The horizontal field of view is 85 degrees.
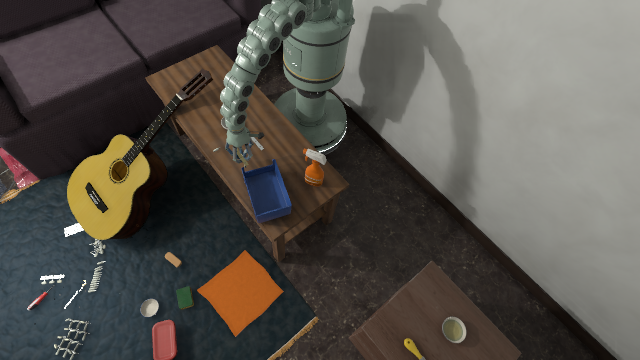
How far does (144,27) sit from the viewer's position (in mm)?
1967

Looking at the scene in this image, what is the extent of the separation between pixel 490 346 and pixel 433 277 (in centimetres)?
28.8

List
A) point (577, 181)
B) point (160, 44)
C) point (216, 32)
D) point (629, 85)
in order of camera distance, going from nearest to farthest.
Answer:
point (629, 85), point (577, 181), point (160, 44), point (216, 32)

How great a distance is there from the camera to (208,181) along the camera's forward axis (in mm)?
2048

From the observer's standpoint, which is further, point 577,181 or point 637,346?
point 637,346

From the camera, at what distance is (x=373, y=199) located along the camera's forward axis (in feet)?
6.842

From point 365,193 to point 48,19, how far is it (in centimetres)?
199.2

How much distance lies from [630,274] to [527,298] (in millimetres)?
571

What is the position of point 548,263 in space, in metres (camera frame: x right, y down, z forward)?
(1.100, 0.402, 1.690)

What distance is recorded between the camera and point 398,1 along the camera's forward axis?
1.536m

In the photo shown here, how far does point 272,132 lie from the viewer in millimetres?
1692

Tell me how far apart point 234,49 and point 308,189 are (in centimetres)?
118.5

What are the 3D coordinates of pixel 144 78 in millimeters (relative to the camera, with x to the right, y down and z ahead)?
(-968, -560, 1935)

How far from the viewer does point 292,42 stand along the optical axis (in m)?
1.451

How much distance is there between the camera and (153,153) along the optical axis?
5.900 feet

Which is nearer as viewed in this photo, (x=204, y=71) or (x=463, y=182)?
(x=204, y=71)

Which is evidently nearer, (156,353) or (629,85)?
(629,85)

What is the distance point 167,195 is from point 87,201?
0.379 m

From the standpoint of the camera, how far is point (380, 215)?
6.691ft

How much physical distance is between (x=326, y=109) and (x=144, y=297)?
1371 millimetres

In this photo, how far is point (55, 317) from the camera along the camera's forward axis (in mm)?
1651

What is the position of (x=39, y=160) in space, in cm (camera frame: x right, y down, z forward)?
(-148.5, -10.3, 185.8)

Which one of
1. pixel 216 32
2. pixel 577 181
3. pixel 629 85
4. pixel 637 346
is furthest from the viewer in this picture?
pixel 216 32
